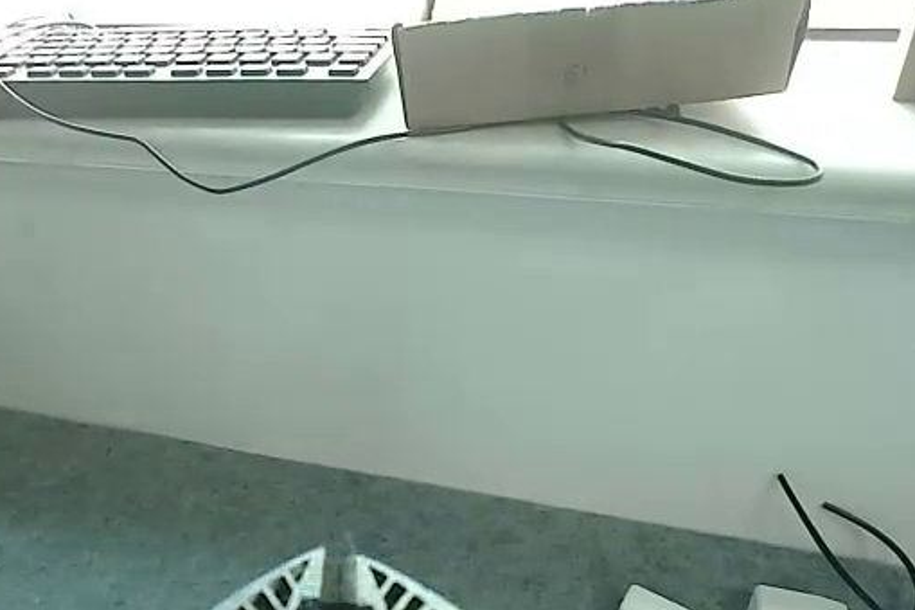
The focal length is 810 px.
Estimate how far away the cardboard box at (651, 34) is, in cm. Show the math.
Real size ≈ 18.2 cm
Edge pixels: (397, 59), (808, 19)
Size in the image = √((808 - 397)² + (59 - 19)²) = 413 px
Depth = focal length · real size / size in the image = 810 · 18.2 / 413 = 35.7 cm
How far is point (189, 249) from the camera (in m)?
0.52
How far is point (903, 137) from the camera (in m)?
0.36
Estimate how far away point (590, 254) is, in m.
0.43
